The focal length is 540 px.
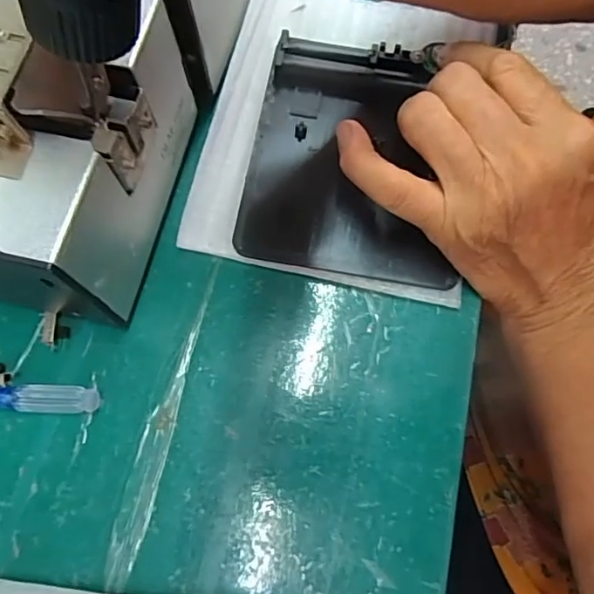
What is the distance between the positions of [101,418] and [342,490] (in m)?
0.114

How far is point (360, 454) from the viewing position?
0.793 feet

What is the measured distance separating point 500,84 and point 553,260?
82 millimetres

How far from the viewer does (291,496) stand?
0.237 metres

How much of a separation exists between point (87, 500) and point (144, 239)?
4.74 inches

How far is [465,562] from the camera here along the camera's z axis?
0.437m

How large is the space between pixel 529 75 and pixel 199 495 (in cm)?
23.3

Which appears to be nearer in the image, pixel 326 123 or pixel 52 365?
pixel 52 365

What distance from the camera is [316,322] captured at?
26.2 cm

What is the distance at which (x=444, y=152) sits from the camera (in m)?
0.224

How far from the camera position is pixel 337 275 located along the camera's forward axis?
0.261 metres

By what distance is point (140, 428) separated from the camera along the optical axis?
0.247 m

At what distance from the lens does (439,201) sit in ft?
0.756

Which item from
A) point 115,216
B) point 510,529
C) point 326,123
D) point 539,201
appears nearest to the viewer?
point 539,201

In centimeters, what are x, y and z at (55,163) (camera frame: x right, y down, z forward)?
(-8.8, -4.9, 19.7)

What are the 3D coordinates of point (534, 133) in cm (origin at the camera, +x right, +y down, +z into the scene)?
(9.9, -6.8, 22.2)

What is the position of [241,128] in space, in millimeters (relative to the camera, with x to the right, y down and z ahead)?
(-29, -89, 284)

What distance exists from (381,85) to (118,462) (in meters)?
0.230

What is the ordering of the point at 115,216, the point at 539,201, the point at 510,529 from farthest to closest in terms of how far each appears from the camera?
1. the point at 510,529
2. the point at 115,216
3. the point at 539,201

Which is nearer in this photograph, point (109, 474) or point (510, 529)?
point (109, 474)

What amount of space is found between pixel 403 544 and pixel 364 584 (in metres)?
0.023

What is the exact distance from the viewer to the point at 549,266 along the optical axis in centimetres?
24.3

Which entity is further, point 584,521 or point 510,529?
point 510,529
